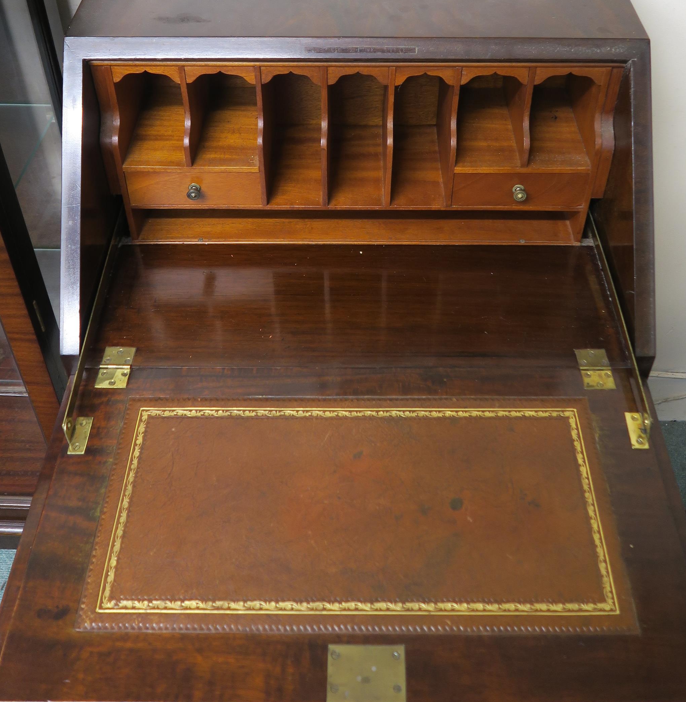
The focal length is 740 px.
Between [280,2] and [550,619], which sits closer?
[550,619]

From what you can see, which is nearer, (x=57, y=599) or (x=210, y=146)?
(x=57, y=599)

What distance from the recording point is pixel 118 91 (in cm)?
123

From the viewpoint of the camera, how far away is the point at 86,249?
121 cm

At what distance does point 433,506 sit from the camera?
1.04m

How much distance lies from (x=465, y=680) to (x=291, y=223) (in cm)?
84

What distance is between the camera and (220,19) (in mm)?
1210

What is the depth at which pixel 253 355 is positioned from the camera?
1.22m

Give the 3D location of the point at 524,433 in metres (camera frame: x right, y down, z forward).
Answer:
(0.27, 0.13, 1.12)

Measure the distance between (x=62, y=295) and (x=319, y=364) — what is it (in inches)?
16.7

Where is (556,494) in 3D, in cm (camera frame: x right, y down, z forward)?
(30, 20, 105)

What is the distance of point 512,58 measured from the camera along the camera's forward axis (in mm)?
1160

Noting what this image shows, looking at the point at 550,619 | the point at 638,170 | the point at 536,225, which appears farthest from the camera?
the point at 536,225

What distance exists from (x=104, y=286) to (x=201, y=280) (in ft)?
0.54

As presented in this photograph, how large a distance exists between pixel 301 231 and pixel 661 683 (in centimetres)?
92

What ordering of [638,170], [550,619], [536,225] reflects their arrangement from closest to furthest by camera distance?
1. [550,619]
2. [638,170]
3. [536,225]

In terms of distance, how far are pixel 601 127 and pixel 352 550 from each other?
80 cm

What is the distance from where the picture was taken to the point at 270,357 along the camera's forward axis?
3.98 ft

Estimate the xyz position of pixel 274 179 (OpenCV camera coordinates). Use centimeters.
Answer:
(-12, -31, 134)

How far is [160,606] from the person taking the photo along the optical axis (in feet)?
3.17

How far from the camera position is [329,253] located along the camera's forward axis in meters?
1.37

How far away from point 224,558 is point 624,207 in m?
0.84
